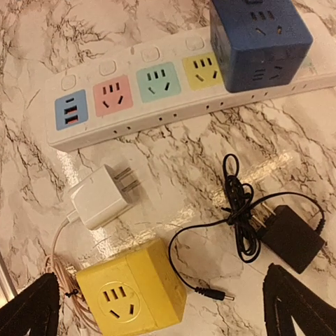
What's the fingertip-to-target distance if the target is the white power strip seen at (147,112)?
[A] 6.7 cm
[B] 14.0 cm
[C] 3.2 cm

B

